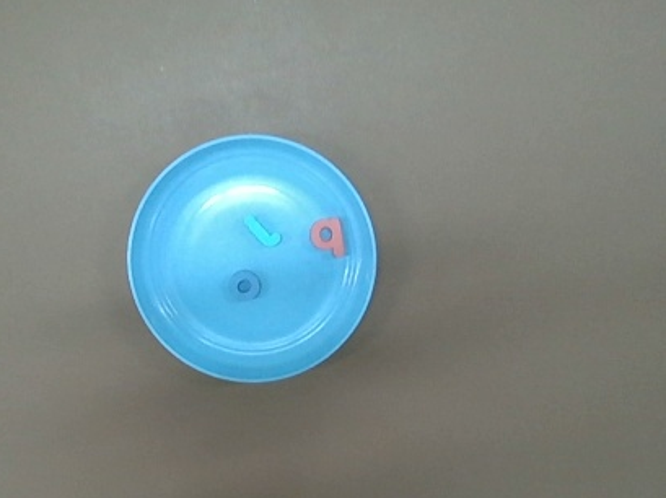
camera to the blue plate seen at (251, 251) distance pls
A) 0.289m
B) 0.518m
B) 0.518m
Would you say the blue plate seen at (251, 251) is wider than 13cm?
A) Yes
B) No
A) Yes
